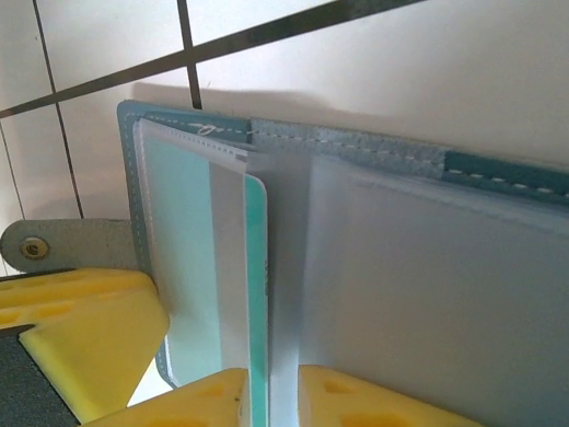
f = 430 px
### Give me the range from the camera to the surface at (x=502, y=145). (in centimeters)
around 6.4 cm

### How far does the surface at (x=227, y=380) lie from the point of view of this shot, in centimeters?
around 8.1 cm

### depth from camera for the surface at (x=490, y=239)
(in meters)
around 0.062 m

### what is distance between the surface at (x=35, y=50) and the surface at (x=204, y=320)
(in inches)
around 5.6 in

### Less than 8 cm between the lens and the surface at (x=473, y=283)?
yep

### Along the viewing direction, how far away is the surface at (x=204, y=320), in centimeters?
around 12.1 cm

